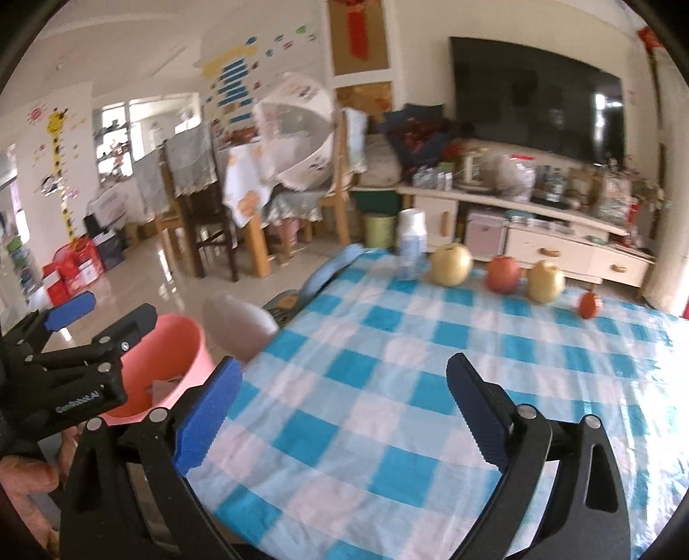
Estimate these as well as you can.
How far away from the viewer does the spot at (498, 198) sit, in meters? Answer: 1.167 m
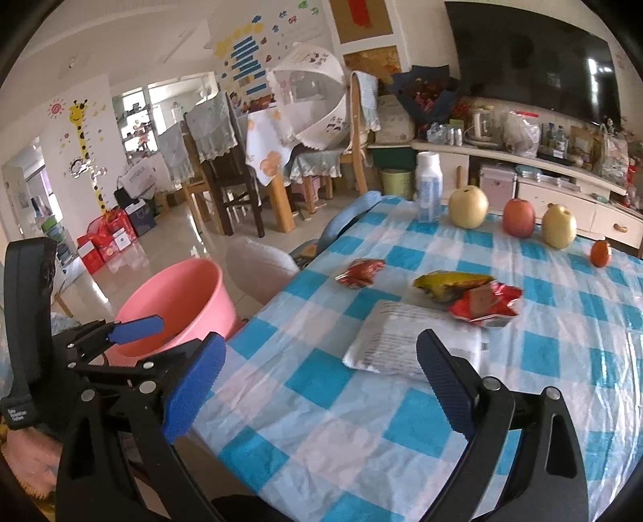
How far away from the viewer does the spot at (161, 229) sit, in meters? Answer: 2.358 m
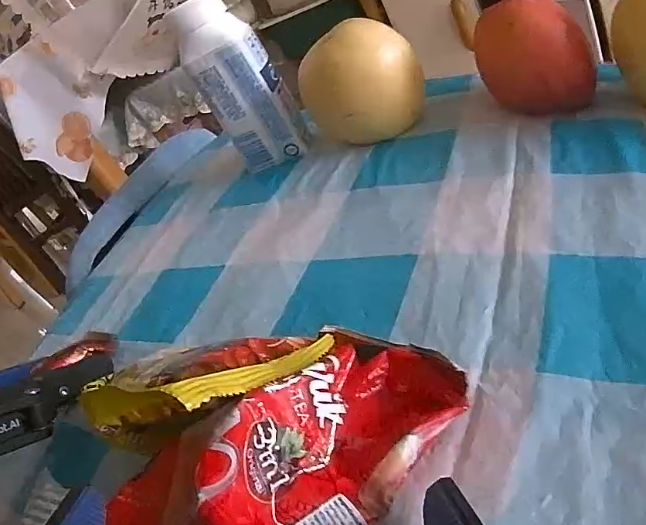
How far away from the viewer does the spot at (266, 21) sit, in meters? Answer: 1.337 m
